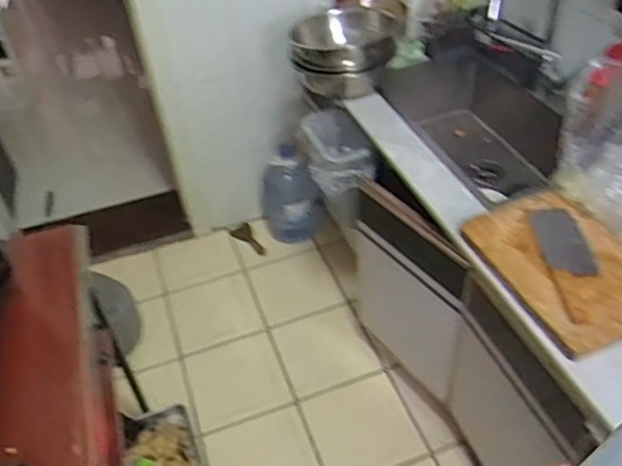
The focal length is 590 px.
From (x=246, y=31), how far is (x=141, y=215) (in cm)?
81.4

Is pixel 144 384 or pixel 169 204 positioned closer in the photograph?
pixel 144 384

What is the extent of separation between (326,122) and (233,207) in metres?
0.699

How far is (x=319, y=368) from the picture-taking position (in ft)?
6.050

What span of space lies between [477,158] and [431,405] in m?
0.726

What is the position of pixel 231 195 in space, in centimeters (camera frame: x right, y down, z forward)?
(-29.3, -13.9, 217.1)

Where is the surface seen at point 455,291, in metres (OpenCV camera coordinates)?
(0.320, 0.130, 1.297)

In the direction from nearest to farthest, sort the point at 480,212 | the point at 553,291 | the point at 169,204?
1. the point at 553,291
2. the point at 480,212
3. the point at 169,204

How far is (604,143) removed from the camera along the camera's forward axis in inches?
46.94

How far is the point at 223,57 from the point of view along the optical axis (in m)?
1.857

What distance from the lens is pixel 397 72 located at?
5.751 ft

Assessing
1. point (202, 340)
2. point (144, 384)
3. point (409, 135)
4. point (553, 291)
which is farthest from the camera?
point (202, 340)

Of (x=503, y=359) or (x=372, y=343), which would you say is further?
(x=372, y=343)

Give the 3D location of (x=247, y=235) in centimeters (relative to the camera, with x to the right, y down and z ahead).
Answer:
(-24.1, 0.8, 221.3)

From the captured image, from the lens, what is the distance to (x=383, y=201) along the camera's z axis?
55.02 inches

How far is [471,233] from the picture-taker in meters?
1.139

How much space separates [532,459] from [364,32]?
1148mm

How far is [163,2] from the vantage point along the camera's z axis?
1699mm

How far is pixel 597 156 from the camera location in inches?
45.57

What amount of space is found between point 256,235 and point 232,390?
58.7 cm

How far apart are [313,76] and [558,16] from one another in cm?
66.8

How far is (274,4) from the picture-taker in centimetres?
177.0

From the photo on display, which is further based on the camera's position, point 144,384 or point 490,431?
point 144,384
